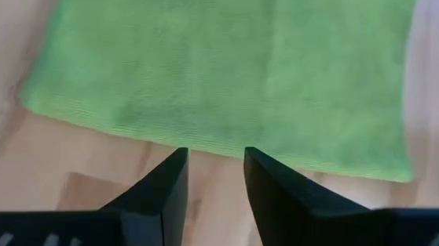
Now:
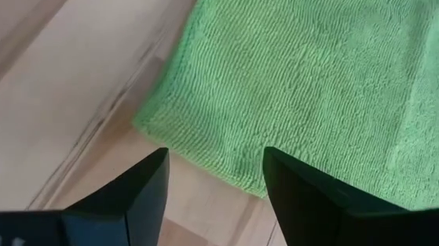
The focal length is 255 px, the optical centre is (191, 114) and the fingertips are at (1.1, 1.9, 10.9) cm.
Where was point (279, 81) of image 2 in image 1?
[146, 48]
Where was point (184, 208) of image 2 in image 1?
[88, 162]
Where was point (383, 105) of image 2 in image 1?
[251, 47]
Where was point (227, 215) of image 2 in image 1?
[128, 160]
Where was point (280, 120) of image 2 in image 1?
[155, 78]
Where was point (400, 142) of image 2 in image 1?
[274, 74]
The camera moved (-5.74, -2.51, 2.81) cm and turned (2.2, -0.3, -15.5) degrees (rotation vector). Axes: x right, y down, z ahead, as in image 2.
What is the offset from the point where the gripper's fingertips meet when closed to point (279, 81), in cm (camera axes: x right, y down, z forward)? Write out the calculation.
Match in image 1: (146, 48)
Lens distortion: small
Corrected for the turn = (146, 48) rotated by (-2.2, 0.3, 15.5) degrees = (166, 49)
Disparity in x = 166 - 279 = -113 px
Pixels from centre = 166 - 191 = -25 px
Depth = (focal length · move right - pixels from centre · move ahead) / disparity = (255 · (-5.74) - (-25) · 2.81) / (-113) = (-1463.7 - (-70.25)) / (-113) = -1393.45 / (-113) = 12.3 cm
Right of the camera = (x - centre x) · depth / focal length = (279 - 191) · 12.3 / 255 = 4.2 cm
Down from the camera = (y - centre y) · depth / focal length = (81 - 114) · 12.3 / 255 = -1.6 cm
From the fingertips = (right, down, depth) - fingertips = (4.2, -1.6, 12.3) - (1.1, 1.9, 10.9) = (3.1, -3.5, 1.4) cm
Is that point where the fingertips would close? no
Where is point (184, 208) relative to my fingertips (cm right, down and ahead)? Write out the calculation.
Match in image 1: (88, 162)
Lens distortion: small
Corrected for the turn = (88, 162) rotated by (-2.2, 0.3, 15.5) degrees = (79, 143)
Disparity in x = 79 - 184 = -105 px
Pixels from centre = 79 - 191 = -112 px
Depth = (focal length · move right - pixels from centre · move ahead) / disparity = (255 · (-5.74) - (-112) · 2.81) / (-105) = (-1463.7 - (-314.72)) / (-105) = -1148.98 / (-105) = 10.9 cm
Right of the camera = (x - centre x) · depth / focal length = (184 - 191) · 10.9 / 255 = -0.3 cm
Down from the camera = (y - centre y) · depth / focal length = (208 - 114) · 10.9 / 255 = 4.0 cm
From the fingertips = (right, down, depth) - fingertips = (-0.3, 4.0, 10.9) - (1.1, 1.9, 10.9) = (-1.4, 2.1, 0.0) cm
Is that point where the fingertips would close? no
